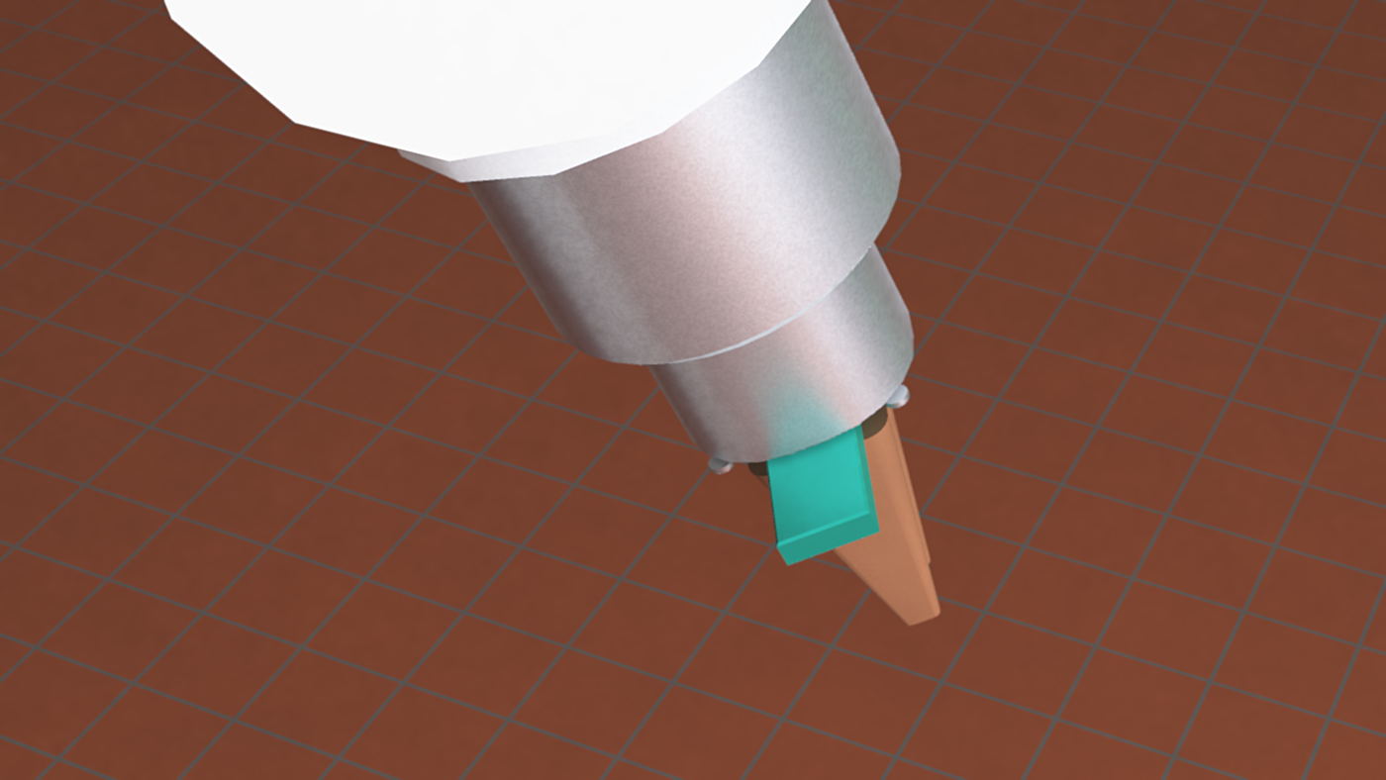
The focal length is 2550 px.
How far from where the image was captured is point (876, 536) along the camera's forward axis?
19.53 inches

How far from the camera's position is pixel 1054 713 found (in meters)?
1.021

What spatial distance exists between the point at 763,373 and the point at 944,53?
3.424 feet

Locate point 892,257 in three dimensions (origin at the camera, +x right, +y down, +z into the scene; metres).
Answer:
(0.101, -0.067, 1.296)

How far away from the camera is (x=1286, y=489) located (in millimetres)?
1142

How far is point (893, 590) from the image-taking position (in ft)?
1.672

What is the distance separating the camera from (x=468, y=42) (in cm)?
36.6

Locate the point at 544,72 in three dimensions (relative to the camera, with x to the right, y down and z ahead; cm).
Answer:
(-2.2, -4.6, 37.3)

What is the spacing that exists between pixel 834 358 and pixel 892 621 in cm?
62.0

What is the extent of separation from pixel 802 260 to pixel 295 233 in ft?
2.982

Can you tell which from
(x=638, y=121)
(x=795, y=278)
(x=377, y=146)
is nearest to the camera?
(x=638, y=121)

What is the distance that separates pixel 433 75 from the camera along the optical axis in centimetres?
36.8

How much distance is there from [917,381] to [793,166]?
0.789 metres

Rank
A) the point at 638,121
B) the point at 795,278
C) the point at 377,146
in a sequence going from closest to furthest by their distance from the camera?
the point at 638,121
the point at 795,278
the point at 377,146

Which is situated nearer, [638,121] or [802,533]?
[638,121]

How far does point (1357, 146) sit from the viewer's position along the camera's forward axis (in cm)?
139.1

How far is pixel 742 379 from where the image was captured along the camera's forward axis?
45.8 cm

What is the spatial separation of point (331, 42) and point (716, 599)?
0.734m

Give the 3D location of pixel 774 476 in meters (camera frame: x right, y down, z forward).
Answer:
(0.015, 0.016, 0.468)

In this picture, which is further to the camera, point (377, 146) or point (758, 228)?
point (377, 146)

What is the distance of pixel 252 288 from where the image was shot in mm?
1269

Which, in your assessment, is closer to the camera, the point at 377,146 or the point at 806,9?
the point at 806,9

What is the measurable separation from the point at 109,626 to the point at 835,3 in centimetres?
65.7
